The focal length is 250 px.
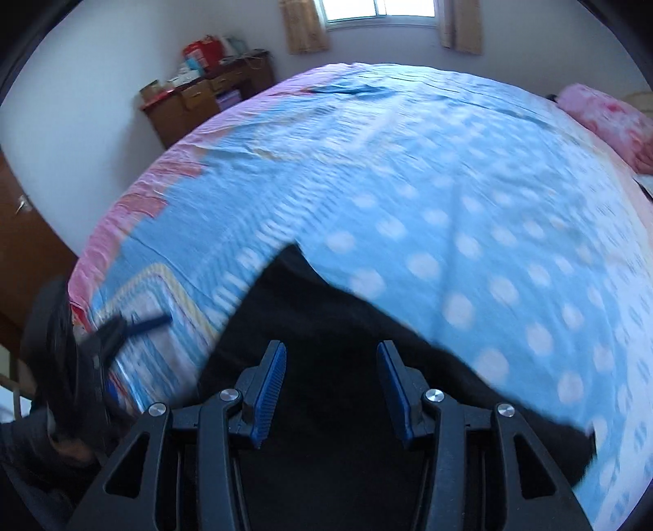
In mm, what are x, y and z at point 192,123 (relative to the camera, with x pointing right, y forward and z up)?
(-1002, 1371, 1154)

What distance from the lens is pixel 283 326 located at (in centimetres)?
21.2

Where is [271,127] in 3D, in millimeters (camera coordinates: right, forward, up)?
(-130, 485, 350)

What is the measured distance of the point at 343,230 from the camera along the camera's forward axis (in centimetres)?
27.0

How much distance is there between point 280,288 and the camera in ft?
0.777

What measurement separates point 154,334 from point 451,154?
1.594ft

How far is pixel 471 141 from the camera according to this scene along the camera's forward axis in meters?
0.338

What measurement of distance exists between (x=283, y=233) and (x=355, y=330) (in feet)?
0.483

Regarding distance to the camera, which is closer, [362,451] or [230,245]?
[362,451]

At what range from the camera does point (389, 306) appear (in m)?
0.210

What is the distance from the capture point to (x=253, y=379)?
0.086 m

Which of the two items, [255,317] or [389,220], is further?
[389,220]

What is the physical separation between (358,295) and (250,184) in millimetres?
269

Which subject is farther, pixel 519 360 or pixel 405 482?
pixel 519 360

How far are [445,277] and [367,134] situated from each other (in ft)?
1.061

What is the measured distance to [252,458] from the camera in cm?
15.3

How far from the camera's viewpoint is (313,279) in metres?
0.238

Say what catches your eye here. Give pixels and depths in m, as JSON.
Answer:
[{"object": "brown wooden dresser", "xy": [203, 98], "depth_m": 1.328}]
